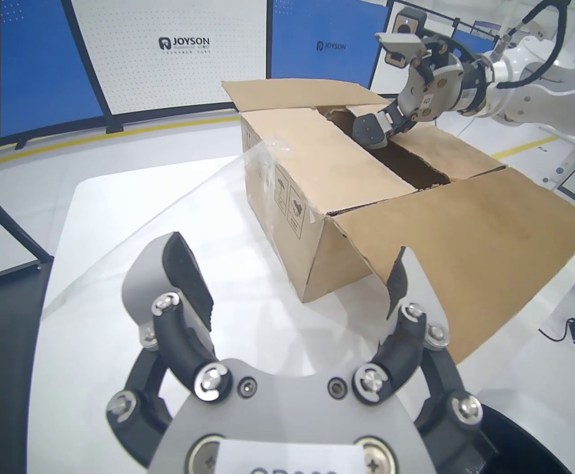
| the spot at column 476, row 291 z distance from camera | 13.2 centimeters |
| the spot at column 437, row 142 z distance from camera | 30.9 centimeters |
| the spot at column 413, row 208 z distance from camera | 18.4 centimeters |
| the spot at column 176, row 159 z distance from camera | 163.1 centimeters |
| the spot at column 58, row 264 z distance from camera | 29.3 centimeters |
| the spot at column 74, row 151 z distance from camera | 158.5 centimeters |
